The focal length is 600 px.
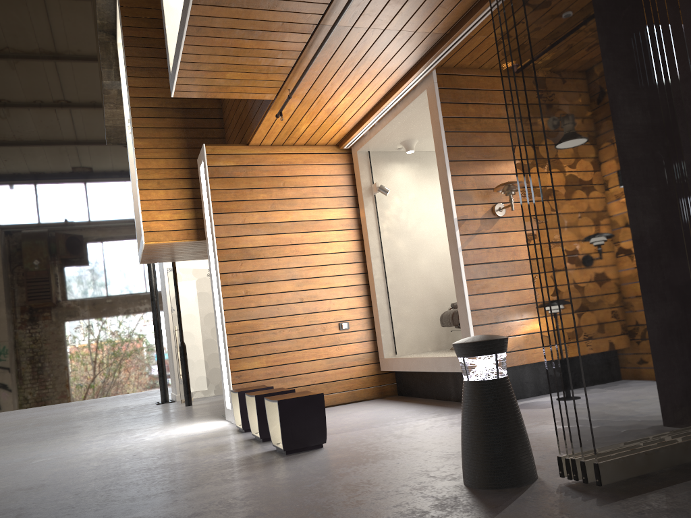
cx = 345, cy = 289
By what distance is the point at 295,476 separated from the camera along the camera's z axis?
349 cm

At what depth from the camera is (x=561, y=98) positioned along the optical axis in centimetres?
264

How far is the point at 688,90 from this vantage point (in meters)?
2.94

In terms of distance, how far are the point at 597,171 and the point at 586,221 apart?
0.81ft

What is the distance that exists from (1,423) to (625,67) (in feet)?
38.6

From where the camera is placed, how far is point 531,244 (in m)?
2.77

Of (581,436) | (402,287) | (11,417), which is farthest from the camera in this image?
(11,417)

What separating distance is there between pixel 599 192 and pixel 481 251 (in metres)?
2.64

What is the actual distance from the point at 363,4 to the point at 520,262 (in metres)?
2.60

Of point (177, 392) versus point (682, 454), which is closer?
point (682, 454)

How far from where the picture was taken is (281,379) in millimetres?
6607

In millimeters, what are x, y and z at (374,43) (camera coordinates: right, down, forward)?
(230, -1966, 4787)

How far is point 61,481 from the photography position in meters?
4.29

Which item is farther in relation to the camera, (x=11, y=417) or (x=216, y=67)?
(x=11, y=417)

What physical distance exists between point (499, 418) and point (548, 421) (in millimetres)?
1636

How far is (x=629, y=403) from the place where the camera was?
2.57m

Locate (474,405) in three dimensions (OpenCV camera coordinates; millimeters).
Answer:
(604, 546, 2806)

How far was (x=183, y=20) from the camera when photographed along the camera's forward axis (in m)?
4.23

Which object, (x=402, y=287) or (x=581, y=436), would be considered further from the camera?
(x=402, y=287)

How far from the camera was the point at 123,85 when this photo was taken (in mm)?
8973

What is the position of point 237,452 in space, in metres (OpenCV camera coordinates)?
(-0.82, 1.25, 4.55)

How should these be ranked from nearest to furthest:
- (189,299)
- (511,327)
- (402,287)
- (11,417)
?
1. (511,327)
2. (402,287)
3. (189,299)
4. (11,417)

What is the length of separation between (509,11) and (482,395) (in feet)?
5.87
